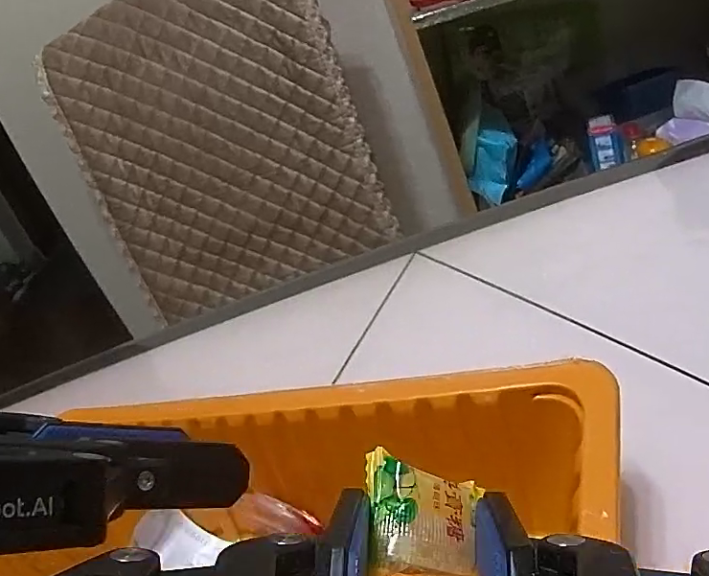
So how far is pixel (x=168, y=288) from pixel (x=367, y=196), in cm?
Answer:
about 36.1 cm
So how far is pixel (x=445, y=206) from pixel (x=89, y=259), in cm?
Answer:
about 73.4 cm
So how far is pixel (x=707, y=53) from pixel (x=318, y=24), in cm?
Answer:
about 67.8 cm
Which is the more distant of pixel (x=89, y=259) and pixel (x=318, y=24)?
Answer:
pixel (x=89, y=259)
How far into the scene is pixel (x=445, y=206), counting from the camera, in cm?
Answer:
about 135.5 cm
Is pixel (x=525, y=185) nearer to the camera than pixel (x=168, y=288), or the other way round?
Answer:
pixel (x=525, y=185)
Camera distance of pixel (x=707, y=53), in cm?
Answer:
about 109.7 cm
